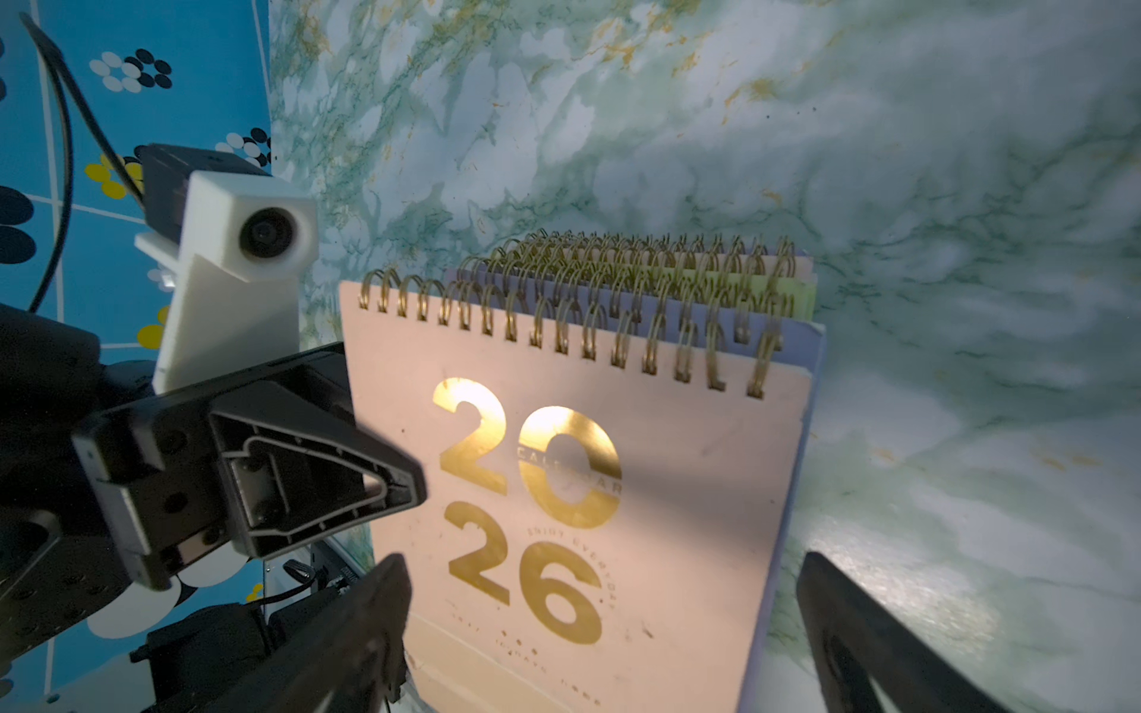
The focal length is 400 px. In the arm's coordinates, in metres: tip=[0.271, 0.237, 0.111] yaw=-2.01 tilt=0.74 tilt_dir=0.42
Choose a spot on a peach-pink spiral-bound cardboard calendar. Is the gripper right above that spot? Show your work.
Peach-pink spiral-bound cardboard calendar: at (697, 494)
Going straight down, the gripper lands at: (641, 538)
Offset right in the image ≈ 0.017 m
Offset up in the image ≈ 0.016 m
Image right, in the arm's axes = (cos(yaw), sin(yaw)) = (cos(-2.01), sin(-2.01)) = (-0.425, -0.905)
Image up, in the arm's axes = (-sin(yaw), cos(yaw)) = (0.905, -0.425)
Move = offset right * image right + offset up * image up = 0.017 * (-0.425, -0.905) + 0.016 * (0.905, -0.425) = (0.007, -0.022) m
Goal = tip + move = (0.271, 0.237) + (0.007, -0.022) = (0.278, 0.215) m
Length of the move = sqrt(0.007^2 + (-0.022)^2) = 0.023 m
Lined up (within 0.02 m)? 0.023 >= 0.02, so no
